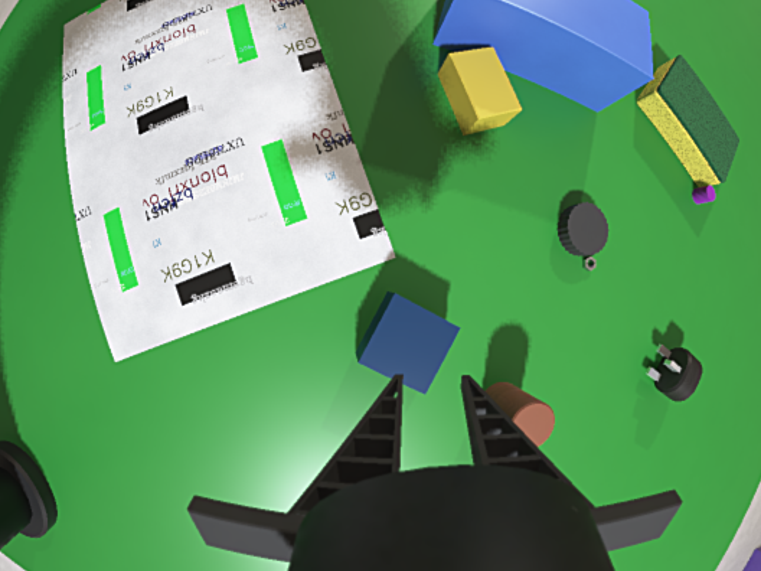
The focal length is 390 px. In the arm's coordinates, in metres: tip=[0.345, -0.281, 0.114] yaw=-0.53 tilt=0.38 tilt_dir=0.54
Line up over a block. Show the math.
Block: at (407, 342)
Going straight down, the gripper lands at: (402, 350)
Error right in the picture ≈ 0.003 m
Error up in the picture ≈ 0.005 m
Picture right, in the arm's axes = (cos(yaw), sin(yaw)) = (cos(-0.53), sin(-0.53)) = (0.863, -0.506)
Picture up, in the arm's axes = (-sin(yaw), cos(yaw)) = (0.506, 0.863)
Move = error right * picture right + error up * picture up = 0.003 * (0.863, -0.506) + 0.005 * (0.506, 0.863) = (0.005, 0.003) m
Goal = tip + move = (0.345, -0.281) + (0.005, 0.003) = (0.350, -0.278) m
Length of the move = sqrt(0.005^2 + 0.003^2) = 0.006 m
Already lined up (within 0.02 m)? 0.006 < 0.02, so yes
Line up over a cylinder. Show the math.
Cylinder: at (523, 411)
Going straight down, the gripper lands at: (402, 350)
Error right in the picture ≈ 0.069 m
Error up in the picture ≈ -0.035 m
Picture right, in the arm's axes = (cos(yaw), sin(yaw)) = (cos(-0.53), sin(-0.53)) = (0.863, -0.506)
Picture up, in the arm's axes = (-sin(yaw), cos(yaw)) = (0.506, 0.863)
Move = error right * picture right + error up * picture up = 0.069 * (0.863, -0.506) + (-0.035) * (0.506, 0.863) = (0.042, -0.065) m
Goal = tip + move = (0.345, -0.281) + (0.042, -0.065) = (0.387, -0.346) m
Length of the move = sqrt(0.042^2 + (-0.065)^2) = 0.077 m
Already lined up (within 0.02 m)? 0.077 >= 0.02, so no
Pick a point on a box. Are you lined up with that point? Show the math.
Box: at (546, 22)
Going straight down, the gripper lands at: (402, 350)
Error right in the picture ≈ 0.081 m
Error up in the picture ≈ 0.203 m
Picture right, in the arm's axes = (cos(yaw), sin(yaw)) = (cos(-0.53), sin(-0.53)) = (0.863, -0.506)
Picture up, in the arm's axes = (-sin(yaw), cos(yaw)) = (0.506, 0.863)
Move = error right * picture right + error up * picture up = 0.081 * (0.863, -0.506) + 0.203 * (0.506, 0.863) = (0.173, 0.134) m
Goal = tip + move = (0.345, -0.281) + (0.173, 0.134) = (0.518, -0.147) m
Length of the move = sqrt(0.173^2 + 0.134^2) = 0.219 m
Lined up (within 0.02 m)? 0.219 >= 0.02, so no
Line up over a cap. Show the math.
Cap: at (583, 229)
Going straight down, the gripper lands at: (402, 350)
Error right in the picture ≈ 0.133 m
Error up in the picture ≈ 0.078 m
Picture right, in the arm's axes = (cos(yaw), sin(yaw)) = (cos(-0.53), sin(-0.53)) = (0.863, -0.506)
Picture up, in the arm's axes = (-sin(yaw), cos(yaw)) = (0.506, 0.863)
Move = error right * picture right + error up * picture up = 0.133 * (0.863, -0.506) + 0.078 * (0.506, 0.863) = (0.154, 0.000) m
Goal = tip + move = (0.345, -0.281) + (0.154, 0.000) = (0.499, -0.281) m
Length of the move = sqrt(0.154^2 + 0.000^2) = 0.154 m
Already lined up (within 0.02 m)? 0.154 >= 0.02, so no
